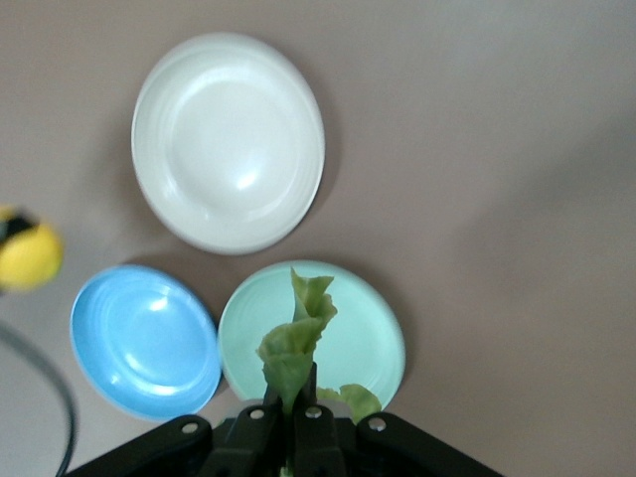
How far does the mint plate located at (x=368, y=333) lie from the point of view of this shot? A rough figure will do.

38 centimeters

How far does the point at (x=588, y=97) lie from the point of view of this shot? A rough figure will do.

31 centimeters

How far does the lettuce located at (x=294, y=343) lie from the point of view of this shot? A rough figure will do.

16 centimeters

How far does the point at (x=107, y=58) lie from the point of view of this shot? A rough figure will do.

39 centimeters

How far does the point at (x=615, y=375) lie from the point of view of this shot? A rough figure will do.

36 centimeters

